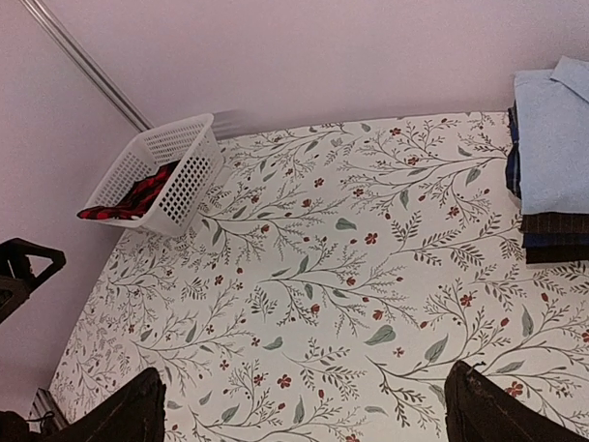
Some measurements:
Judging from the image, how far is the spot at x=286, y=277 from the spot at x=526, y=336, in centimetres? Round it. 30
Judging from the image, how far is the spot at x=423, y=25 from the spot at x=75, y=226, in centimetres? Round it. 82
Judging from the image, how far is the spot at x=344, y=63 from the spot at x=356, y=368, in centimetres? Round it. 43
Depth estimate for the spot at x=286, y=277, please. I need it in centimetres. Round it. 43
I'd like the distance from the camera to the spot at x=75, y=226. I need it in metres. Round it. 0.68
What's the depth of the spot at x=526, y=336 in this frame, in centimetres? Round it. 25
